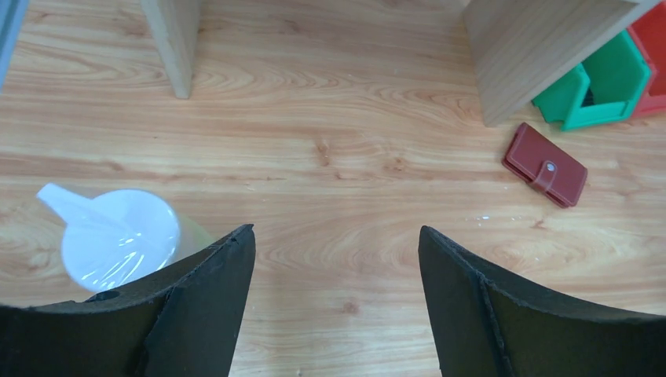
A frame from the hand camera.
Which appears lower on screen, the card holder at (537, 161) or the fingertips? In the 2D image, the fingertips appear lower than the card holder at (537, 161).
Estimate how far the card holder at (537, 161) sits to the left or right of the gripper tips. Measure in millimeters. 253 mm to the right or so.
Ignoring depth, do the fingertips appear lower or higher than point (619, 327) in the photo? The fingertips are higher in the photo.
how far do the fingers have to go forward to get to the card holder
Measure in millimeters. 221 mm more.
